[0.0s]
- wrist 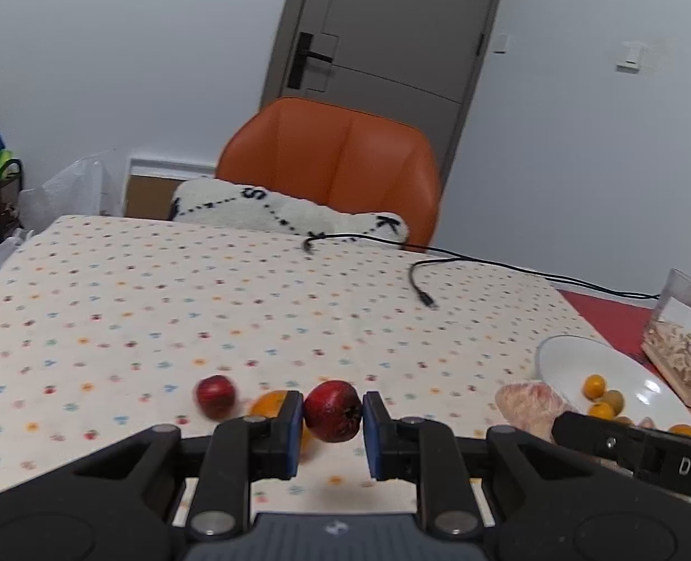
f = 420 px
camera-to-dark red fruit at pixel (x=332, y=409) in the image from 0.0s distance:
14 centimetres
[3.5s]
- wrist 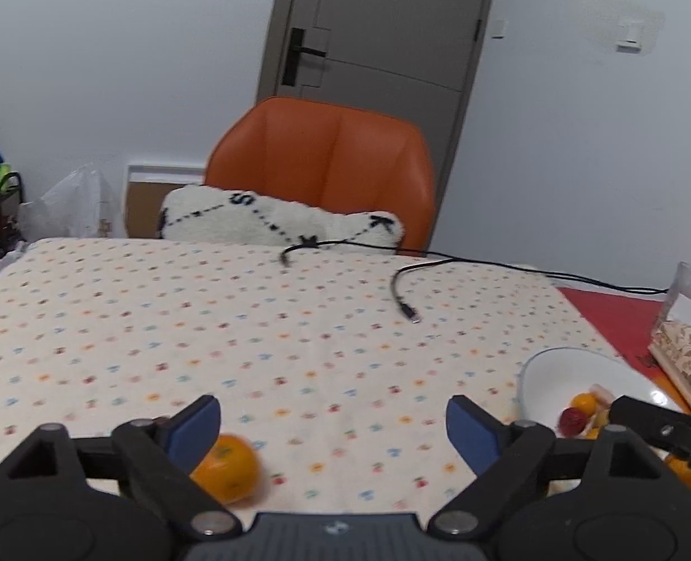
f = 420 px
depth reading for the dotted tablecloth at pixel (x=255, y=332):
34 centimetres
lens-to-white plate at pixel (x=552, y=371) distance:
32 centimetres
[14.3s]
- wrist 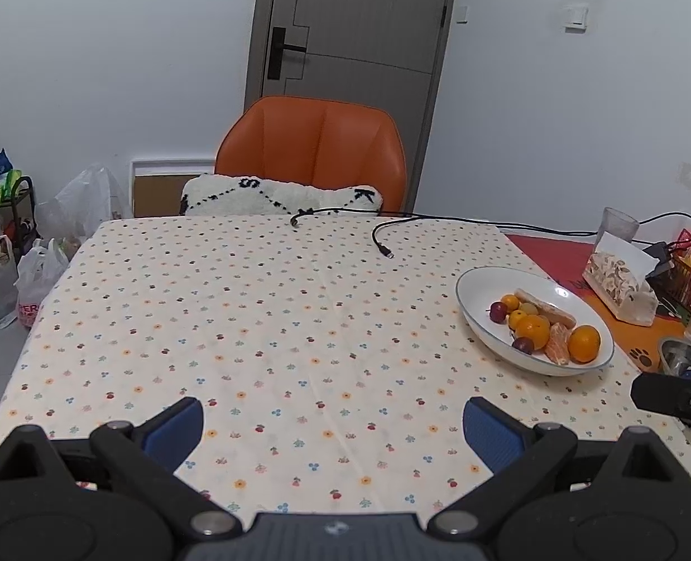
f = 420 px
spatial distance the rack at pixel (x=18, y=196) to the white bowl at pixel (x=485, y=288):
181 centimetres
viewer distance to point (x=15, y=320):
133 centimetres
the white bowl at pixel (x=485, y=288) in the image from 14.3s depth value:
51 centimetres
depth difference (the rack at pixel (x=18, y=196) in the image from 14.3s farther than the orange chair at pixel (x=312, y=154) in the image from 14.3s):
30 centimetres
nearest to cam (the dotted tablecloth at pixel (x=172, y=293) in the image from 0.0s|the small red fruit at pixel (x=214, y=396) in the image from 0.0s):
the small red fruit
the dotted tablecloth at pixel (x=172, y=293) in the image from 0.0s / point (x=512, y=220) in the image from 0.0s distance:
132 centimetres
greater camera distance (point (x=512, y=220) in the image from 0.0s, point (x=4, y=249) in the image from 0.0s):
point (x=512, y=220) in the image from 0.0s
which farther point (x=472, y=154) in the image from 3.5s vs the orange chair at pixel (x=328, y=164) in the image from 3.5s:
point (x=472, y=154) in the image from 3.5s
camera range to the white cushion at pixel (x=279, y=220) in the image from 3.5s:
77 centimetres
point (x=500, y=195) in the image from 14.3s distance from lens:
145 centimetres
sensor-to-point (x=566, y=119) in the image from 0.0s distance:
116 centimetres
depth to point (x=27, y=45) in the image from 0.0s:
110 centimetres
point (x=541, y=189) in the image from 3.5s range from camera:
123 centimetres
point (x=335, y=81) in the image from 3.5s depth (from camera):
151 centimetres
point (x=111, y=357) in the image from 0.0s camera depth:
25 centimetres
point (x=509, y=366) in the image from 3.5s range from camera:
37 centimetres
